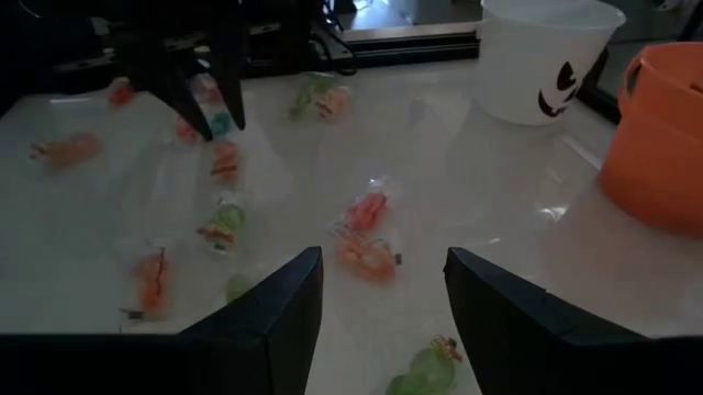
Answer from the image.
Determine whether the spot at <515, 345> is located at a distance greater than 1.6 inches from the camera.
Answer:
Yes.
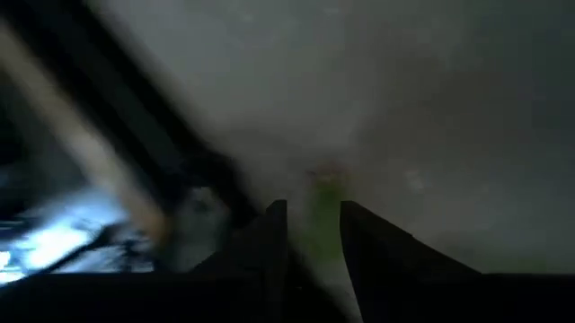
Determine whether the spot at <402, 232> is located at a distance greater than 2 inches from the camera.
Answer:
Yes.
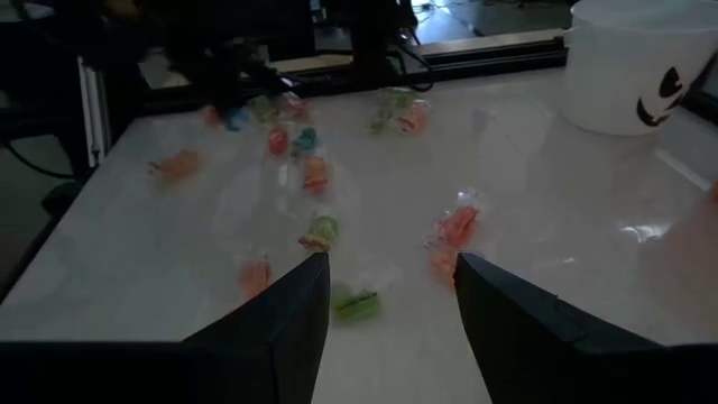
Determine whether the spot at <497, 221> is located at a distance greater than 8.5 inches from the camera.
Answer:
Yes.
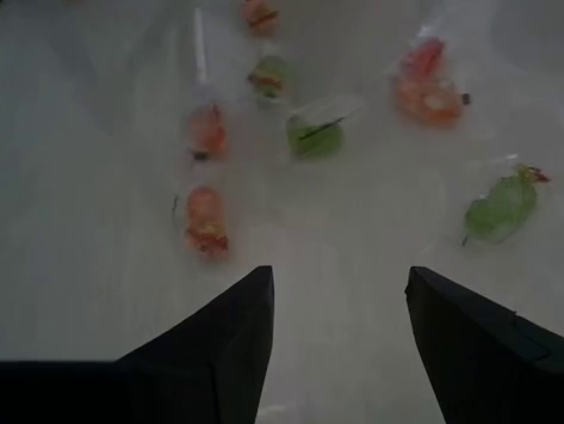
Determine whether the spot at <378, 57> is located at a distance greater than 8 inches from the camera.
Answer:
Yes.
